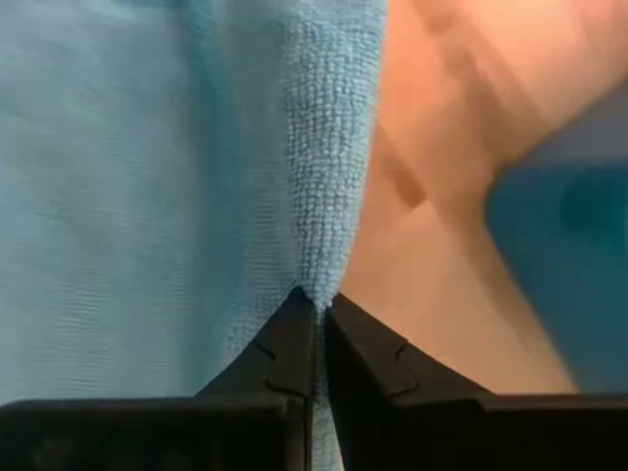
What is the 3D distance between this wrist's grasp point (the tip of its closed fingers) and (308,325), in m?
0.028

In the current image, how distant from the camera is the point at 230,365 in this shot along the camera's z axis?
0.065 meters

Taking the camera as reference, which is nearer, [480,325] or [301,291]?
[301,291]

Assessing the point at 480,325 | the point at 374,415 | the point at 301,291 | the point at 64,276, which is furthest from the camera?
the point at 480,325

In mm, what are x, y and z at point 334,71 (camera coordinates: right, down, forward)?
(5, -42, 109)

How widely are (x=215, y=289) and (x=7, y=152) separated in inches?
3.15

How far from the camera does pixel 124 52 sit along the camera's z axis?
13.4 centimetres

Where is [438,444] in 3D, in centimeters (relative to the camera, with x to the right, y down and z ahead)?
(1.3, 2.3, 4.6)

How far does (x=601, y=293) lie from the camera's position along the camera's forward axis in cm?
13.3

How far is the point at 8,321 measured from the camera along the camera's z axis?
13.2 cm

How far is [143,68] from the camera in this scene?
0.135m

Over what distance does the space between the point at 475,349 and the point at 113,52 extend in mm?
169

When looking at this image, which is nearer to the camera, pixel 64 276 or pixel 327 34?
pixel 327 34

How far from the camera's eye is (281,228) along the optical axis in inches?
4.34

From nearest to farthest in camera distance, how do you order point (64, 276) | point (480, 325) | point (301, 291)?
1. point (301, 291)
2. point (64, 276)
3. point (480, 325)

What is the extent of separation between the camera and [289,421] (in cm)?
3.5

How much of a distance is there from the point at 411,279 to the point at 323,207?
7.1 centimetres

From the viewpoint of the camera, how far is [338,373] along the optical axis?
87 mm

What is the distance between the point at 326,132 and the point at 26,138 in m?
0.098

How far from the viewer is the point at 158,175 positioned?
0.138m

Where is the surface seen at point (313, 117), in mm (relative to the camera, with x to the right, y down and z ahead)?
(0, -30, 107)

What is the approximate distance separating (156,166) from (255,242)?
48mm

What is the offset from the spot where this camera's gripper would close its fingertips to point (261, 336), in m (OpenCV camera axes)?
(-0.013, -0.001, -0.033)

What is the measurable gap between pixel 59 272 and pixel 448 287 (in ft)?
0.455

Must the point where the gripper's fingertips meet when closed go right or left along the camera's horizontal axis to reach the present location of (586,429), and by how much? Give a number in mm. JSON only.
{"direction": "right", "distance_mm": 19}

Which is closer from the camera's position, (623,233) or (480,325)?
(623,233)

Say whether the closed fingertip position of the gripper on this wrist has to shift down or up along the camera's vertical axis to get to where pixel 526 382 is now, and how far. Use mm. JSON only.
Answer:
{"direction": "down", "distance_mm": 40}
